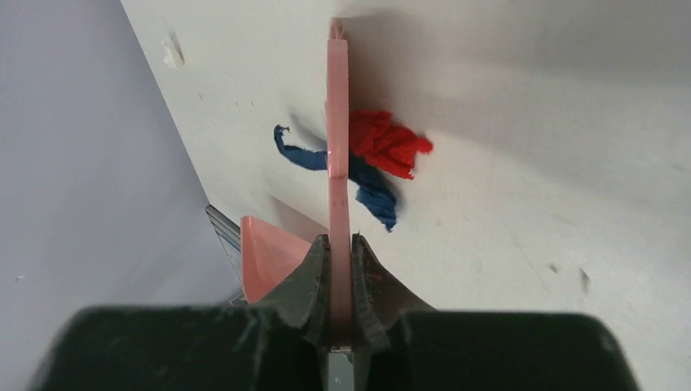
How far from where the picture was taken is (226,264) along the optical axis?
2.781ft

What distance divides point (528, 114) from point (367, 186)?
130 mm

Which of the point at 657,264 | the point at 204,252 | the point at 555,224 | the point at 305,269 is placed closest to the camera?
the point at 305,269

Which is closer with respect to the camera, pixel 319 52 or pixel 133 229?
pixel 319 52

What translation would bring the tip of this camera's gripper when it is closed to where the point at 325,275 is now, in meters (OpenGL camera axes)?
(-0.004, -0.004, 0.051)

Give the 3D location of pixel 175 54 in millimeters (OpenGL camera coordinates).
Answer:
(-210, 178, -430)

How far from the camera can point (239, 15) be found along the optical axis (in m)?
0.295

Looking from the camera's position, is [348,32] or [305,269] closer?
[305,269]

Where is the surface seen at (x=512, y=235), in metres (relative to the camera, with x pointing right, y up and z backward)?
(0.102, -0.022, -0.213)

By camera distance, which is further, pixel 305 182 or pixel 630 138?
pixel 305 182

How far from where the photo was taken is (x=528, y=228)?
0.665 ft

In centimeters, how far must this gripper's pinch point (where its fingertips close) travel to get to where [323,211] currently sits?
22.4

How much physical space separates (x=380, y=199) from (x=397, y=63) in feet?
0.342

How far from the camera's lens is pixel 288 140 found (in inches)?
13.66

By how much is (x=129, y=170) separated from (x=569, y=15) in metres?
0.665

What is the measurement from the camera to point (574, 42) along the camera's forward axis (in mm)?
141

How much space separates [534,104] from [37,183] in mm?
669

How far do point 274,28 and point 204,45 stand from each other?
137mm

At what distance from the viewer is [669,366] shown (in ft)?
0.607

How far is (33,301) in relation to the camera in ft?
1.962

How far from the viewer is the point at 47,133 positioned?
51.4cm

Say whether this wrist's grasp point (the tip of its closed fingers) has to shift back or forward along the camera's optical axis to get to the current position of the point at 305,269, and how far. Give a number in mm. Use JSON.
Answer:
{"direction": "back", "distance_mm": 49}

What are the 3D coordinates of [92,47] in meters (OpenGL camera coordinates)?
(-0.368, 0.219, -0.505)

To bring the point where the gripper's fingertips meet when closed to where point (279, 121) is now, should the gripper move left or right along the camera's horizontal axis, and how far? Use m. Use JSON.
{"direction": "left", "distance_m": 0.063}

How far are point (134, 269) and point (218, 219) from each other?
19.2cm

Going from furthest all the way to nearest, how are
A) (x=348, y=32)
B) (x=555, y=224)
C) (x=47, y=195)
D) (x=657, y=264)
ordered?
(x=47, y=195) > (x=348, y=32) > (x=555, y=224) > (x=657, y=264)

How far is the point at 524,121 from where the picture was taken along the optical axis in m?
0.172
